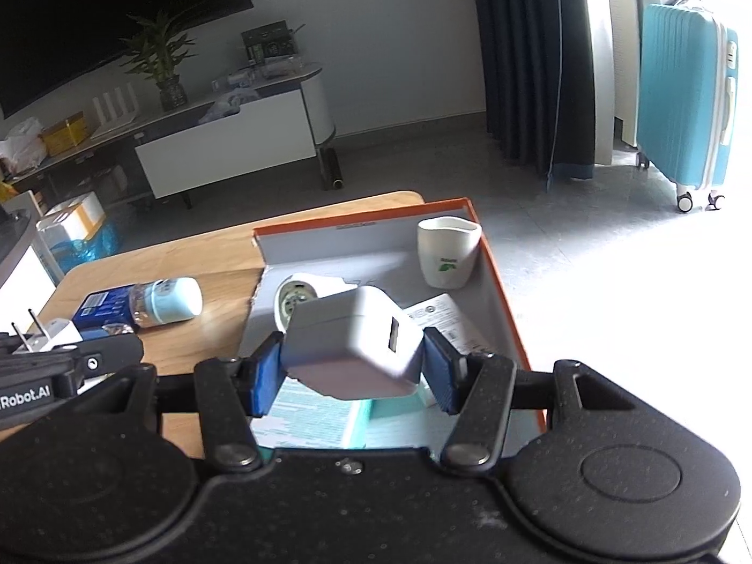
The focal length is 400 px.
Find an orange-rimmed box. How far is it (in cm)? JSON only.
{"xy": [502, 296], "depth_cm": 26.4}
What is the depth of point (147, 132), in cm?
125.8
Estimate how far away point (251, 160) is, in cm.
125.1
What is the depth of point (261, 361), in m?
0.105
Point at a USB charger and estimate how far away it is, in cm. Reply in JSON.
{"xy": [357, 350], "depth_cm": 10.4}
